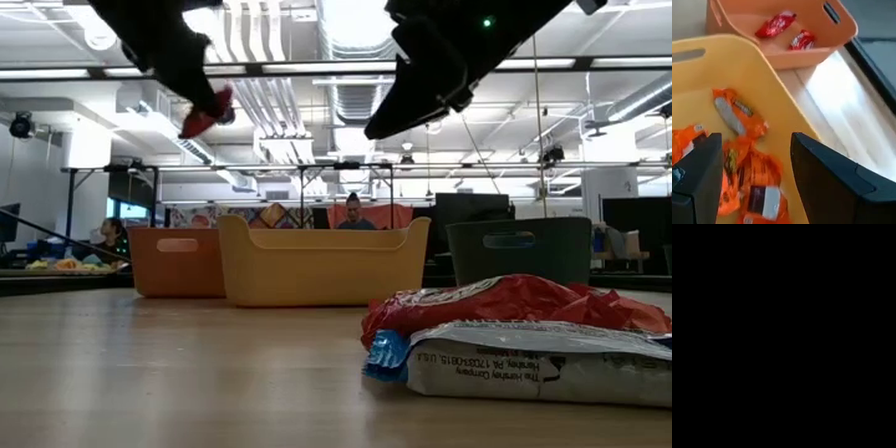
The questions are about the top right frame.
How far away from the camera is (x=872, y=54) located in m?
2.214

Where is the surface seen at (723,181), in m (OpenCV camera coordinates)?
(-0.053, 0.061, 0.222)

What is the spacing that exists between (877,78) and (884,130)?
96 mm

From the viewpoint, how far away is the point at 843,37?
0.391m

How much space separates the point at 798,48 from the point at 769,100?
16.1 centimetres

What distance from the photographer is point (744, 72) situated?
287 mm

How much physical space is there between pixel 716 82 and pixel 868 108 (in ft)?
0.799

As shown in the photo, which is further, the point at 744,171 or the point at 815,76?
the point at 815,76

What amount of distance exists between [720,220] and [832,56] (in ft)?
1.088

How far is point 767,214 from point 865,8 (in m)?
2.767

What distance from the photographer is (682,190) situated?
0.058m

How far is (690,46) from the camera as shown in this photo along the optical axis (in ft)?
0.793

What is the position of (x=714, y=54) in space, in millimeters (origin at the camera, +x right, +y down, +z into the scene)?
(-76, -63, 268)

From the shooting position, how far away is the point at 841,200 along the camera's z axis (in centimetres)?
7.1

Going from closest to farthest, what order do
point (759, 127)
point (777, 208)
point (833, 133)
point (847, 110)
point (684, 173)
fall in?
point (684, 173) → point (777, 208) → point (759, 127) → point (833, 133) → point (847, 110)

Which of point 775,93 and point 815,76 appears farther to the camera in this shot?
point 815,76

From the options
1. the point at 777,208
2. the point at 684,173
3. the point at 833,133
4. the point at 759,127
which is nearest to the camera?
the point at 684,173

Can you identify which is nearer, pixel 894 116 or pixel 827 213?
pixel 827 213

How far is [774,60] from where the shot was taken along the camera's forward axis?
0.340m

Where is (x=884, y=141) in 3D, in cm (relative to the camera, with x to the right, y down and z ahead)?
(14.1, 4.2, 39.6)

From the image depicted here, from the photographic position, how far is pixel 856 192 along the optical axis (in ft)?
0.214

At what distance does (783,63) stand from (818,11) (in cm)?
13.5

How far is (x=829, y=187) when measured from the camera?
0.077 meters
